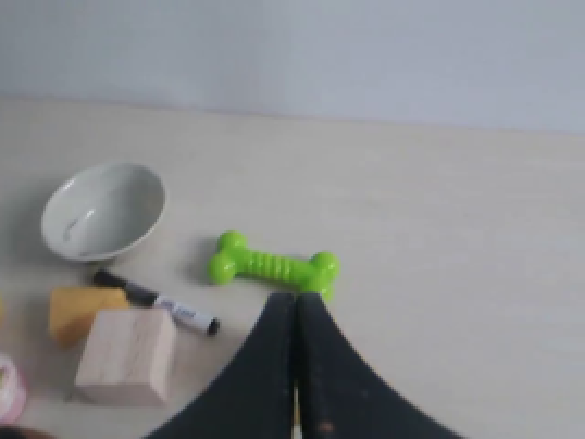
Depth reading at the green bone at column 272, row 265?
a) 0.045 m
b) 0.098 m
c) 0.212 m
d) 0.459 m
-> d
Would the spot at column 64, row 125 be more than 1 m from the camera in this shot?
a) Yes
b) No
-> b
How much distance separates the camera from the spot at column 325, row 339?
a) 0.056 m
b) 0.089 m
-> b
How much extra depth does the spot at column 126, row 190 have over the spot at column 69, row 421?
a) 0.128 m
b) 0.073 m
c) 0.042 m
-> a
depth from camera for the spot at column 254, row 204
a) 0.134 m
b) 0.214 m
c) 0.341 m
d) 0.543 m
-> d
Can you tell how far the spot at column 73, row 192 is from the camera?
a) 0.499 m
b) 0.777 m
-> a
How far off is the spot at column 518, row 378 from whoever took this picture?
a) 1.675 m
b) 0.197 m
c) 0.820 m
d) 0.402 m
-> d
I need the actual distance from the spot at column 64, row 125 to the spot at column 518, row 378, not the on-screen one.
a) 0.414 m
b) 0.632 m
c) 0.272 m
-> b
